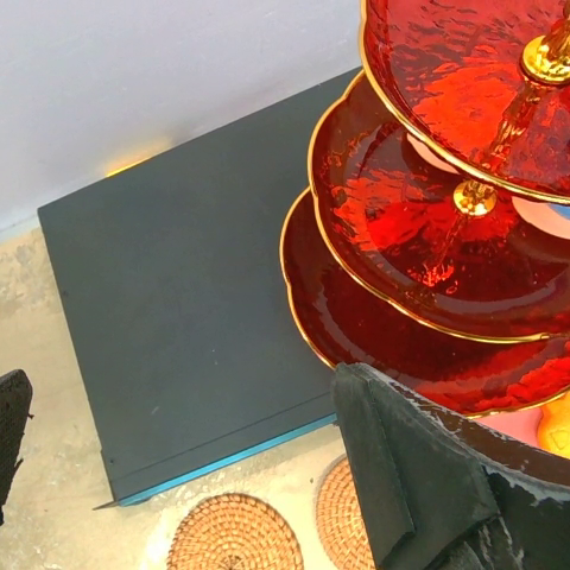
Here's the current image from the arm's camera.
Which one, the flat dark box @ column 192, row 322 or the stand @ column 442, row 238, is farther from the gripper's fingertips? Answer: flat dark box
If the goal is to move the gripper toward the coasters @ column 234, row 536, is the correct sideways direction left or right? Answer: right
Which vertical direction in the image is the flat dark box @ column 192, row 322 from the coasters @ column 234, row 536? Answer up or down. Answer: up
